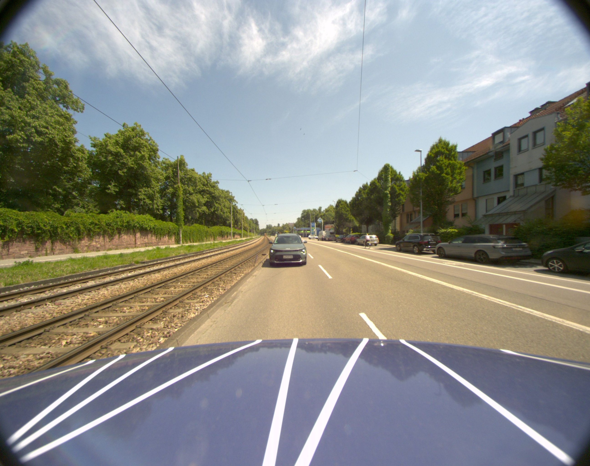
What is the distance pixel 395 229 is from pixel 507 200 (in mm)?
22021

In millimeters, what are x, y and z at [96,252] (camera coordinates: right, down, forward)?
(-16319, 1396, 16967)

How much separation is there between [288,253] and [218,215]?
4683 cm

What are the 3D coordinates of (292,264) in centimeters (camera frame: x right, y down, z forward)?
(-17, 133, 944)

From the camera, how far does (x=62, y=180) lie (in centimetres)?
1576

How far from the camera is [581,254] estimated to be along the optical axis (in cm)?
755

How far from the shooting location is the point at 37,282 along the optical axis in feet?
22.0

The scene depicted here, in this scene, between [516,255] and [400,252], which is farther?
[400,252]

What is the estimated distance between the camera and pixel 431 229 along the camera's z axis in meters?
21.0

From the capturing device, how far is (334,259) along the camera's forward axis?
13407mm

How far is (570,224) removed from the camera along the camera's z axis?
34.6 ft

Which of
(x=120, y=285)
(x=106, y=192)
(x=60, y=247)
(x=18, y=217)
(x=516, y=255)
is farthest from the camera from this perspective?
(x=106, y=192)

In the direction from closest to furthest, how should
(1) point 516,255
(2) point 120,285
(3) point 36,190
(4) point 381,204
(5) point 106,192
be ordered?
(2) point 120,285, (1) point 516,255, (3) point 36,190, (5) point 106,192, (4) point 381,204

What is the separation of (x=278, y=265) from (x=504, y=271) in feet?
34.2

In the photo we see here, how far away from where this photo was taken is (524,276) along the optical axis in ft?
27.8

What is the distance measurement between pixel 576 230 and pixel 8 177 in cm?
3244

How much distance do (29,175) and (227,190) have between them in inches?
2245

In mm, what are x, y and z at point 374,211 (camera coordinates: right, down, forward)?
(11937, -3728, 31747)

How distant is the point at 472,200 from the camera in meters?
21.4

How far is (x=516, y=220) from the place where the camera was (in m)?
13.9

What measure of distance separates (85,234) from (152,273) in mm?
11781

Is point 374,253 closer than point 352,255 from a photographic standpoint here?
No
